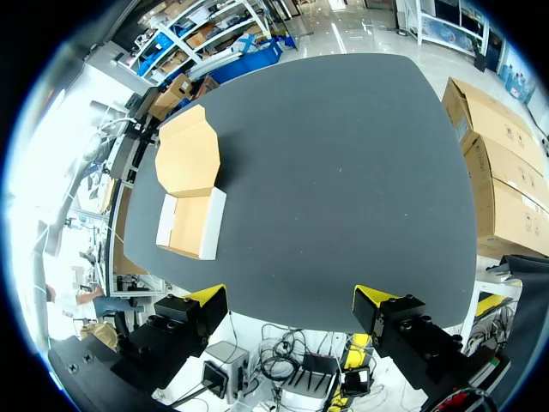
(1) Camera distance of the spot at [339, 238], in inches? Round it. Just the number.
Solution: 11
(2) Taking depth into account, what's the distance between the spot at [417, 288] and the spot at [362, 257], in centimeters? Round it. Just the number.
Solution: 11
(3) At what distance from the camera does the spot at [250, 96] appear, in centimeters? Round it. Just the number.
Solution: 43
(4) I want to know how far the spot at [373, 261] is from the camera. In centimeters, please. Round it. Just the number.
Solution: 24
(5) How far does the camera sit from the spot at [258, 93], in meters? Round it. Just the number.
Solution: 0.42
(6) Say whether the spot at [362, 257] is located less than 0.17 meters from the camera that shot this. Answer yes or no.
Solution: no
